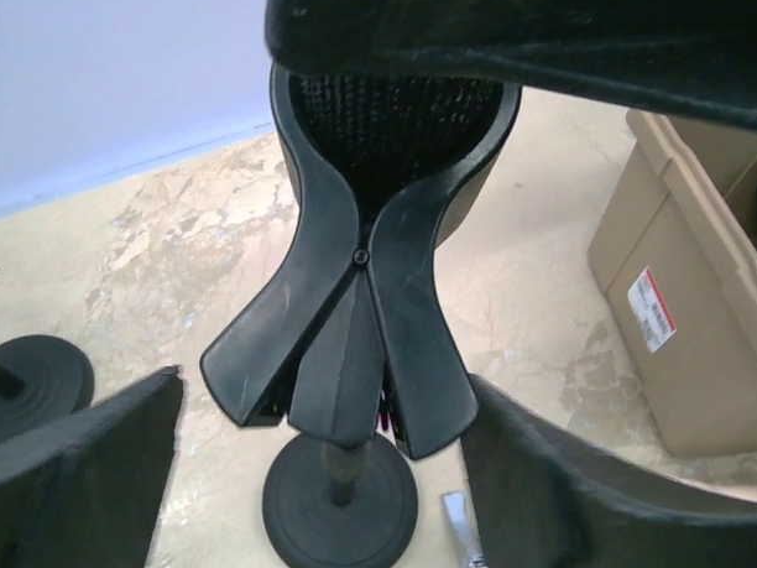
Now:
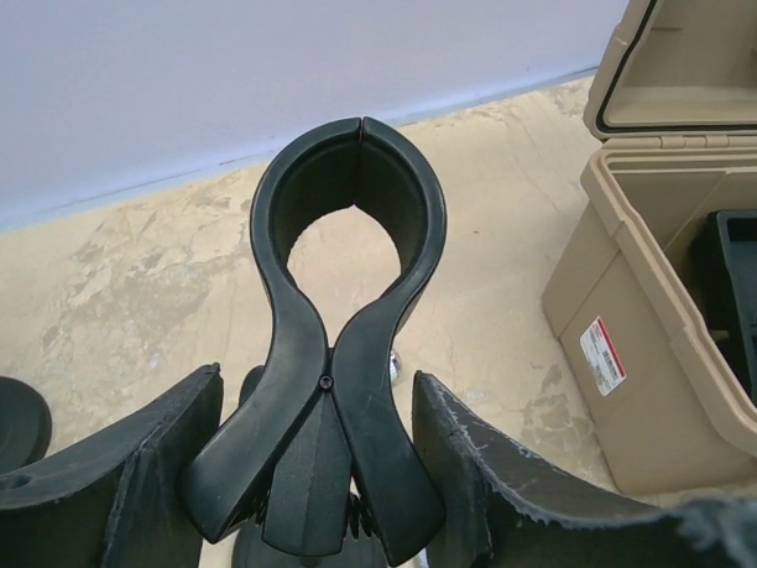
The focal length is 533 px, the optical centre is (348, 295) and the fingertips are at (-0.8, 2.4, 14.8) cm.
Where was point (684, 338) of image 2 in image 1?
[737, 281]
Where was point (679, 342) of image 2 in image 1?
[732, 286]
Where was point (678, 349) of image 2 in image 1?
[730, 294]
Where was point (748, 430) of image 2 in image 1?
out of view
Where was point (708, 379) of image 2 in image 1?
out of view
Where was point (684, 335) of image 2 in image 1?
[737, 279]
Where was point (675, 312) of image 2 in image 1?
[728, 254]
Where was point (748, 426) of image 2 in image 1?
out of view
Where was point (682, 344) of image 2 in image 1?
[734, 289]
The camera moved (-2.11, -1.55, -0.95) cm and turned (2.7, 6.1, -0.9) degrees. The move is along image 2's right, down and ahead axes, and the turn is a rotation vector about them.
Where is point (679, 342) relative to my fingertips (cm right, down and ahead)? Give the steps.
In image 1: (732, 286)
Lens distortion: small
With the camera's turn undone = (732, 286) rotated by (-2.7, -6.1, 0.9) degrees = (652, 316)
Parallax in x = 652 − 679 = -27 px
Pixels from centre = 652 − 348 = 304 px
Depth = (focal length × move right − pixels from centre × move ahead) ÷ parallax = (533 × (-2.11) − 304 × (-0.95)) ÷ (-27) = (-1124.63 − (-288.8)) ÷ (-27) = -835.83 ÷ (-27) = 31.0 cm
Right of the camera ≈ 19.5 cm
Down from the camera ≈ 2.7 cm
Offset = (right, down, depth) − fingertips = (19.5, 2.7, 31.0) − (-0.8, 2.4, 14.8) = (20.3, 0.3, 16.2) cm
Would the fingertips close on that exact spot? no
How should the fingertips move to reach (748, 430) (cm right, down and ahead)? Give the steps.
In image 1: out of view, so can't triangulate
Estimated depth ≈ 27.6 cm
Right of the camera ≈ 21.0 cm
Down from the camera ≈ 7.1 cm
Offset = (right, down, depth) − fingertips = (21.0, 7.1, 27.6) − (-0.8, 2.4, 14.8) = (21.8, 4.7, 12.8) cm
Would the fingertips close on that exact spot? no
